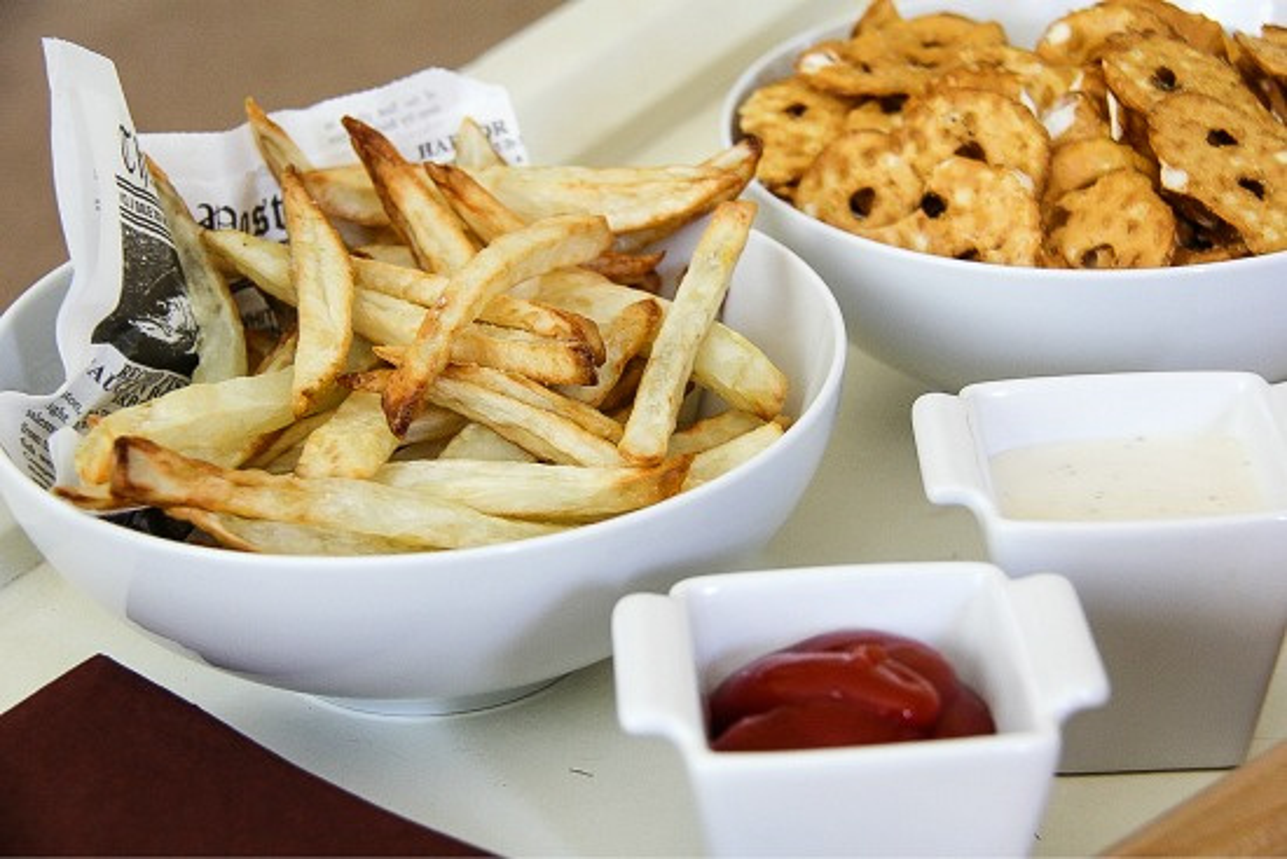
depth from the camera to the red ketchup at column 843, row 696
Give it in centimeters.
~43.5 centimeters
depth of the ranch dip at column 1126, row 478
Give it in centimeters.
~49.1 centimeters
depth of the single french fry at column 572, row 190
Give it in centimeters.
~55.6 centimeters
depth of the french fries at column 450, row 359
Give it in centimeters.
~50.3 centimeters
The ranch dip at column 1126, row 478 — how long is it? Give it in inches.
~1.9 inches
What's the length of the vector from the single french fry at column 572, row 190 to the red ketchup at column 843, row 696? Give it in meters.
~0.159 meters
